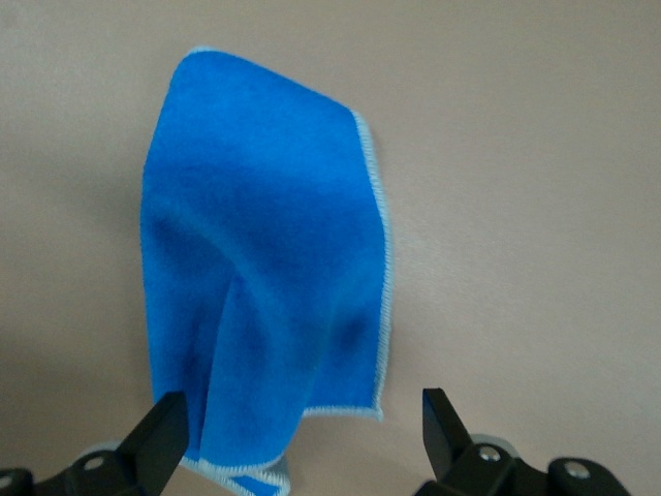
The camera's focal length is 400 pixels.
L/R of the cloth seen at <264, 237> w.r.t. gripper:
left
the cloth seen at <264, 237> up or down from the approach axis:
up
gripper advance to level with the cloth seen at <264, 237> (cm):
5.0
